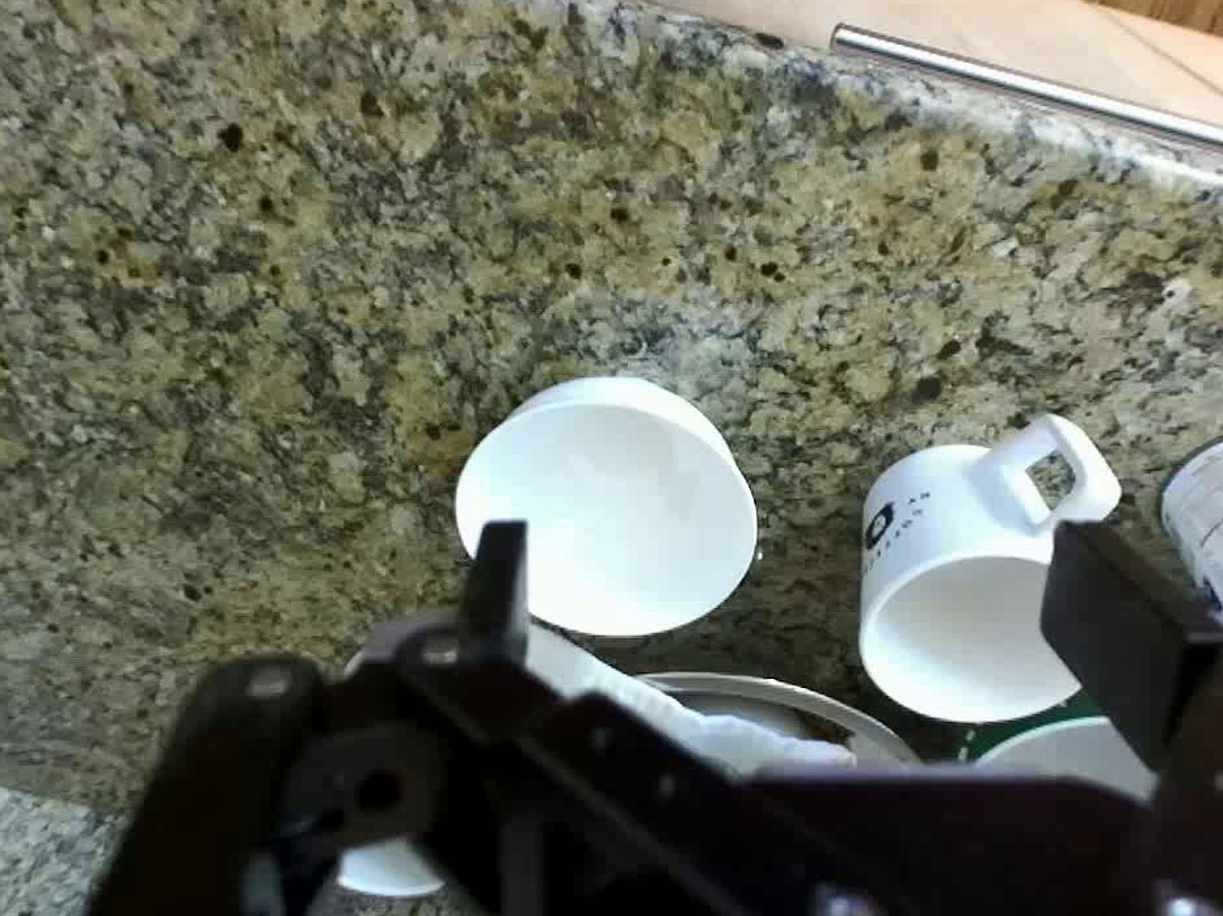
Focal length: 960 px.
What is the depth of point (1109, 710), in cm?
13.9
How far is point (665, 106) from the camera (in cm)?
36.8
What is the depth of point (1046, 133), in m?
0.36
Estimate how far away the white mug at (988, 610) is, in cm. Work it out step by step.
Physical size ≈ 11.6 cm
Edge pixels: (986, 720), (993, 447)
Size in pixels = √((993 - 986)² + (720 - 447)²) = 273 px
Distance = focal length · physical size / size in pixels = 960 · 11.6 / 273 = 40.8 cm
